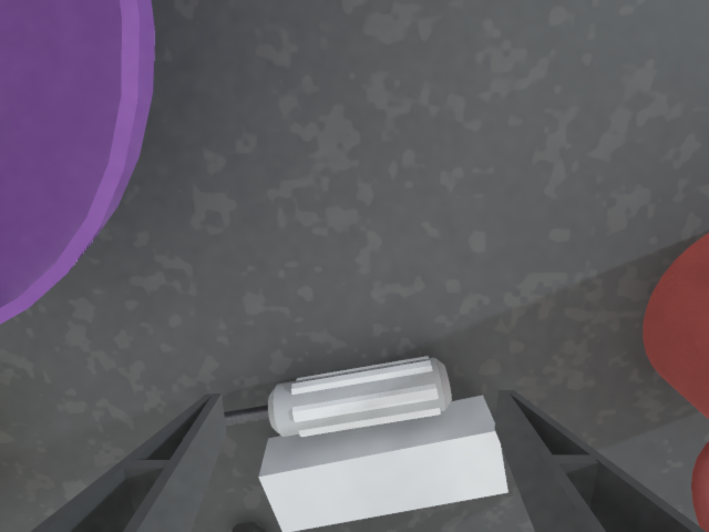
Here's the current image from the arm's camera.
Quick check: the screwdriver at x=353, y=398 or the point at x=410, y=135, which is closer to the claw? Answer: the screwdriver at x=353, y=398
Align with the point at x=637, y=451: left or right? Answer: right
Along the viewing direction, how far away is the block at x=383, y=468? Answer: approximately 162 millimeters
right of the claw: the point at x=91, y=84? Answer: no
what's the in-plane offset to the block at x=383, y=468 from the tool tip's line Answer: right: 10 millimeters, down: 55 millimeters
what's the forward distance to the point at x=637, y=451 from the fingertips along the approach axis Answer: approximately 63 millimeters
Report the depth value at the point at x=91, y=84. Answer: approximately 126 millimeters
